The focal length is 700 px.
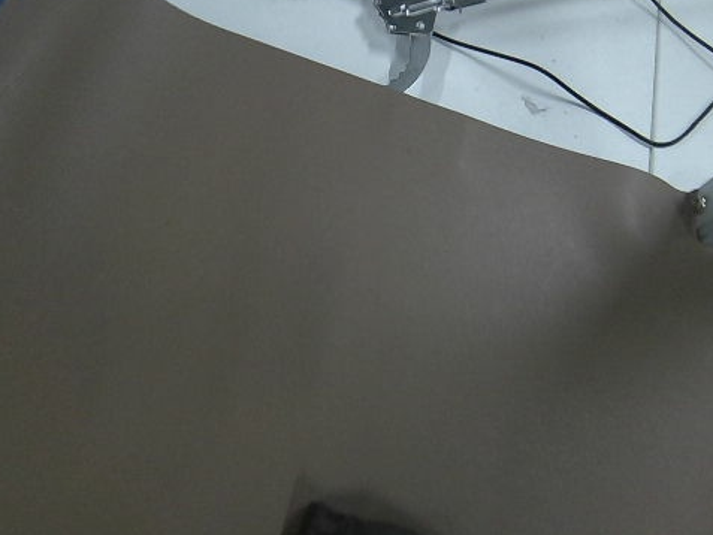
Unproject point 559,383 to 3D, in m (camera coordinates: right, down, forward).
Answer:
(0.107, 0.061, 0.374)

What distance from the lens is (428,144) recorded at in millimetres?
399

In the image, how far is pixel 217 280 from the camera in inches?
13.79

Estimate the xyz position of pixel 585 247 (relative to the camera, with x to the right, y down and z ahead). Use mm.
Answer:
(131, -12, 402)

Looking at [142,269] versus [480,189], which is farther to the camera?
[480,189]

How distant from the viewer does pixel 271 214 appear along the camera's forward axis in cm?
36.6

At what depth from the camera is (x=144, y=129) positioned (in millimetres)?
364

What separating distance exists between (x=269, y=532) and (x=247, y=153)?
0.628 feet

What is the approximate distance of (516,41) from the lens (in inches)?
17.07

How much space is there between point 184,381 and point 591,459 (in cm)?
21.1

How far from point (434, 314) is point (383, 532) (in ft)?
0.363

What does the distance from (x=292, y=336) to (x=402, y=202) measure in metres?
0.098

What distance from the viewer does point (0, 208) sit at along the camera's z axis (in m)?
0.336

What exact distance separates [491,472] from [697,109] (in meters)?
0.272

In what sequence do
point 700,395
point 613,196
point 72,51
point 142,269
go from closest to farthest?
1. point 142,269
2. point 72,51
3. point 700,395
4. point 613,196

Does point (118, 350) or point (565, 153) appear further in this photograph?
point (565, 153)

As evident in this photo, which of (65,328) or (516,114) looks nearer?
(65,328)

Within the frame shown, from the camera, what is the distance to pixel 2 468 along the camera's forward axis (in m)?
0.302

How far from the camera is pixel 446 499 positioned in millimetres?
344

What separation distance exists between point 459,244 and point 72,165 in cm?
20.9

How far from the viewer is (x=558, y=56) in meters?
0.437

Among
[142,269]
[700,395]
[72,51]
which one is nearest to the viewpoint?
[142,269]

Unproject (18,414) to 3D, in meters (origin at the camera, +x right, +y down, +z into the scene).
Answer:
(-0.152, 0.066, 0.310)
